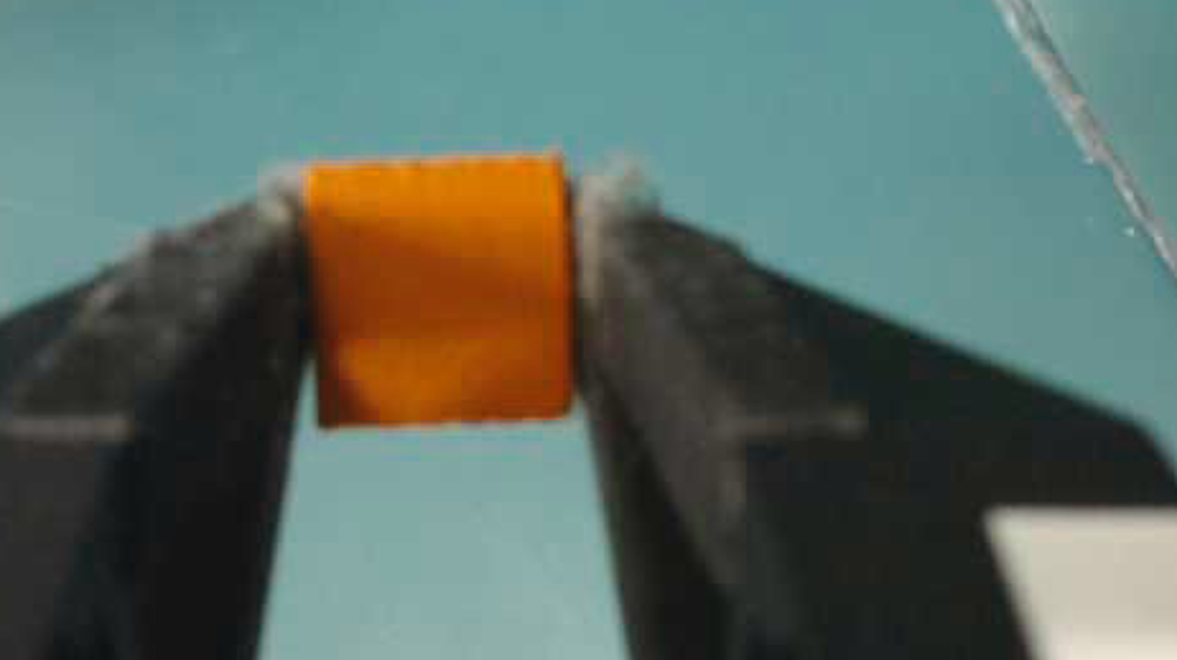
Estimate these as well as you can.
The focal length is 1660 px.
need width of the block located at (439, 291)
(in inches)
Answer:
0.9 in
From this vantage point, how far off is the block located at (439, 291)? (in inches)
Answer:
5.6 in
